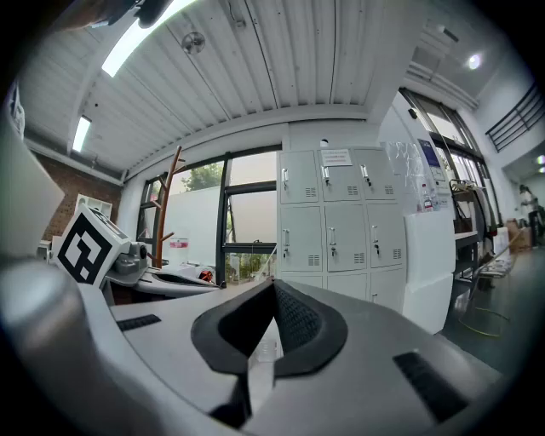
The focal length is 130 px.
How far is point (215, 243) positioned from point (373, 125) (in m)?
2.757

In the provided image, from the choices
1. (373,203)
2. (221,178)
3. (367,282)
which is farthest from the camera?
(221,178)

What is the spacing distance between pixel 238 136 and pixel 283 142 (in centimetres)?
71.6

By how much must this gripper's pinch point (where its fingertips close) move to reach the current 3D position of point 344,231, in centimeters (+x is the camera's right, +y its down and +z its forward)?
(45.2, 3.7, 65.0)

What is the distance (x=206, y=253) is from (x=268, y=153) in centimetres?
179.7

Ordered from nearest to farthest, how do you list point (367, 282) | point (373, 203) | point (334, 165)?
point (367, 282)
point (373, 203)
point (334, 165)

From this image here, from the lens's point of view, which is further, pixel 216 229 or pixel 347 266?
pixel 216 229

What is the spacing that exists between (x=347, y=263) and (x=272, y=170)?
1523 millimetres

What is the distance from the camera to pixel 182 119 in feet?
4.714

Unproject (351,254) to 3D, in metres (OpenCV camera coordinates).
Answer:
(0.482, 0.233, 0.722)

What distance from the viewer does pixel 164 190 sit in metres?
0.599

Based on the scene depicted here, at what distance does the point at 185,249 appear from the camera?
1.260 metres

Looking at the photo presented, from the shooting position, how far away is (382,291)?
24.56 inches

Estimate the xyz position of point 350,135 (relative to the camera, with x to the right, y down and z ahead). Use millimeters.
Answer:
(968, -1037, 1340)

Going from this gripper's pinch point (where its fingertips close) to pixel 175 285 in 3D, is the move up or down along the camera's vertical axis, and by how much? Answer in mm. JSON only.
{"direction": "down", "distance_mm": 21}

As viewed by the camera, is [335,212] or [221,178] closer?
[335,212]

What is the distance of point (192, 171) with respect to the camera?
86.96 inches

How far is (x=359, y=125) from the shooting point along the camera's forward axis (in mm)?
1332

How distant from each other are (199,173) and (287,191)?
2.052 m

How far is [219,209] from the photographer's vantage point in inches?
69.34

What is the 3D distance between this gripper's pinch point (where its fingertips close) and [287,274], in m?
0.751

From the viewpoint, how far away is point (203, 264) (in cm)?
174.5

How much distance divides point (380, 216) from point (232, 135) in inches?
81.73

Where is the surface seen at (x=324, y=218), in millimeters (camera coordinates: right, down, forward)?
(326, 9, 799)

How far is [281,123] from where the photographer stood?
1.547 meters

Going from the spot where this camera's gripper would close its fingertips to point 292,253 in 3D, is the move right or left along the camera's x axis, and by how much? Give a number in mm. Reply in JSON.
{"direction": "right", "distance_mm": 122}

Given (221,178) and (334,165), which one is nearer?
(334,165)
